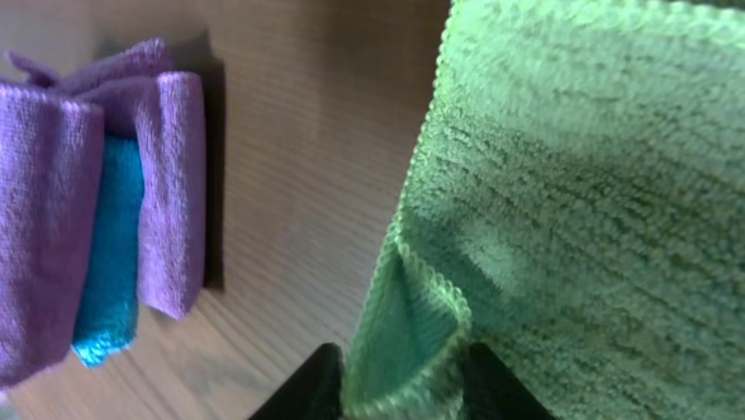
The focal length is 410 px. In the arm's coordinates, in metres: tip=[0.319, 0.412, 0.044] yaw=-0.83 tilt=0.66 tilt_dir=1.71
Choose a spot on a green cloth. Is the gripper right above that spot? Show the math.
Green cloth: at (596, 245)
Spot straight below the gripper: (434, 350)
Error right in the image ≈ 0.037 m
Error up in the image ≈ 0.030 m
Image right, in the arm's axes = (cos(yaw), sin(yaw)) = (cos(-0.83), sin(-0.83)) = (0.675, -0.738)
Image up, in the arm's axes = (-sin(yaw), cos(yaw)) = (0.738, 0.675)
Move = error right * image right + error up * image up = 0.037 * (0.675, -0.738) + 0.030 * (0.738, 0.675) = (0.047, -0.007) m
Goal = tip + move = (0.319, 0.412) + (0.047, -0.007) = (0.366, 0.405) m
Distance to move = sqrt(0.047^2 + (-0.007)^2) = 0.048 m
Lined up (within 0.02 m)? 0.048 >= 0.02, so no
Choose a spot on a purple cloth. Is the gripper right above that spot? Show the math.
Purple cloth: at (126, 98)
Spot straight below the gripper: (434, 350)
Error right in the image ≈ -0.159 m
Error up in the image ≈ 0.086 m
Image right, in the arm's axes = (cos(yaw), sin(yaw)) = (cos(-0.83), sin(-0.83)) = (0.675, -0.738)
Image up, in the arm's axes = (-sin(yaw), cos(yaw)) = (0.738, 0.675)
Move = error right * image right + error up * image up = -0.159 * (0.675, -0.738) + 0.086 * (0.738, 0.675) = (-0.044, 0.175) m
Goal = tip + move = (0.319, 0.412) + (-0.044, 0.175) = (0.275, 0.587) m
Distance to move = sqrt((-0.044)^2 + 0.175^2) = 0.180 m
Lined up (within 0.02 m)? 0.180 >= 0.02, so no
